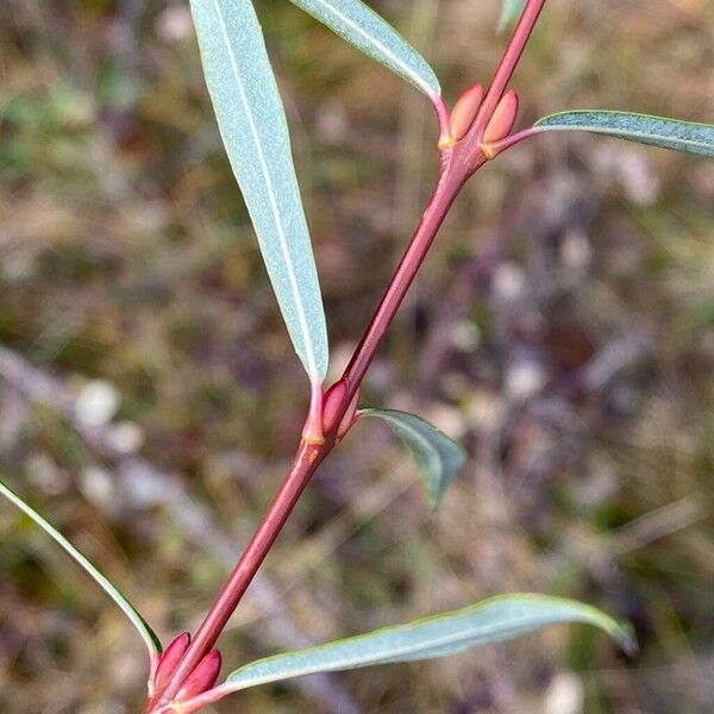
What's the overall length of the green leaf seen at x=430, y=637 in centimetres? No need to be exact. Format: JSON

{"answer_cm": 4}

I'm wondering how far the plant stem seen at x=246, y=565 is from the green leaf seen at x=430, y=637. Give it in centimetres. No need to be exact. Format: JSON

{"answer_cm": 2}

